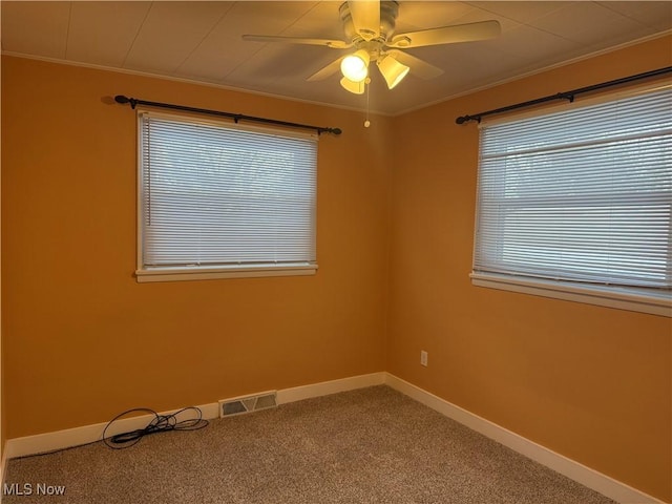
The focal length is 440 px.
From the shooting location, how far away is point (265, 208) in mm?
3303

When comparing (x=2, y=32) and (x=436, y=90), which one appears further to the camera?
(x=436, y=90)

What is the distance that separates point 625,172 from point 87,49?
9.61ft

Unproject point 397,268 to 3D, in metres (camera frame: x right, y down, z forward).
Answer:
(0.53, 0.14, 3.80)

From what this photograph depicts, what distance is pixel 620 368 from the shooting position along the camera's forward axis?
7.54ft

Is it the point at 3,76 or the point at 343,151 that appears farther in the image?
the point at 343,151

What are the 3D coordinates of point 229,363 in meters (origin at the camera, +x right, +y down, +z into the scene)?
(-0.78, 0.82, 3.24)

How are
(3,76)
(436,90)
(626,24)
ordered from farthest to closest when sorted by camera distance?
(436,90)
(3,76)
(626,24)

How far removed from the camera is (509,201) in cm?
283

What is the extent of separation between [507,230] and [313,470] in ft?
6.20

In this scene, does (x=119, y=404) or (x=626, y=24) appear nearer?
(x=626, y=24)

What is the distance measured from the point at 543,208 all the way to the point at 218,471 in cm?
242

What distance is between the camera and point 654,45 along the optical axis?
7.05 ft

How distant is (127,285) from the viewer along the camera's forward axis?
2.85m

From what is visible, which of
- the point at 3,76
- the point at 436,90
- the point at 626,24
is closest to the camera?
the point at 626,24

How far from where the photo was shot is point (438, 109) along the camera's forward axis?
3350 mm

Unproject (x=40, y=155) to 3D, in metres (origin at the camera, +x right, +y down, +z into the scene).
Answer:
(-1.72, -0.56, 2.57)

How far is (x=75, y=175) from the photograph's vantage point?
2.67 metres

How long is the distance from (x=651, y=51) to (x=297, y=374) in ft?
9.88

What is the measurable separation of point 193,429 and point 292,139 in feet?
7.19

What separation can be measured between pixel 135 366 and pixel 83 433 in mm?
479

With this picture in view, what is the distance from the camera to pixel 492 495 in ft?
7.64

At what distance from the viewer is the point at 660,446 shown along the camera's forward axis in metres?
2.14
